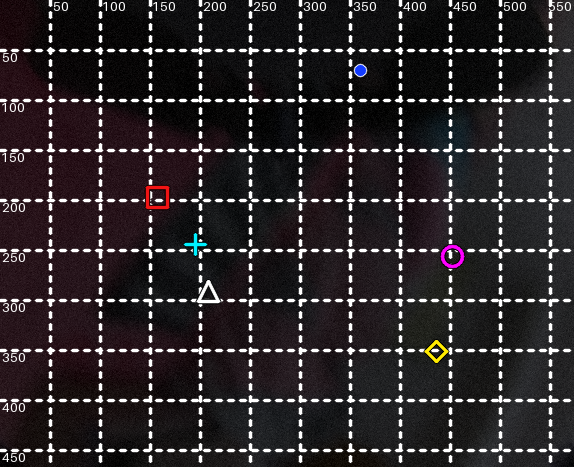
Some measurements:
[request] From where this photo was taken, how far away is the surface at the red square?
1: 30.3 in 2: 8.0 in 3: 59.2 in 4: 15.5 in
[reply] 2
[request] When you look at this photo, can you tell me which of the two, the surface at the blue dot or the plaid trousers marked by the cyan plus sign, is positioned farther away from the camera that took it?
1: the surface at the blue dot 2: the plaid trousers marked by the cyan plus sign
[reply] 2
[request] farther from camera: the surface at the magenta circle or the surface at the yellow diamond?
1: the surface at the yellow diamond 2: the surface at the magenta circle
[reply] 2
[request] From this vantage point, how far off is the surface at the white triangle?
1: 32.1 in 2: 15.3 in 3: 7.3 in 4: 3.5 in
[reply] 2
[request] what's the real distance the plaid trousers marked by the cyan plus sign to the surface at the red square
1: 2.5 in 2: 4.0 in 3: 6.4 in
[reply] 2
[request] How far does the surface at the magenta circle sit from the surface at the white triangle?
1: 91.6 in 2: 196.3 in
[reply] 1
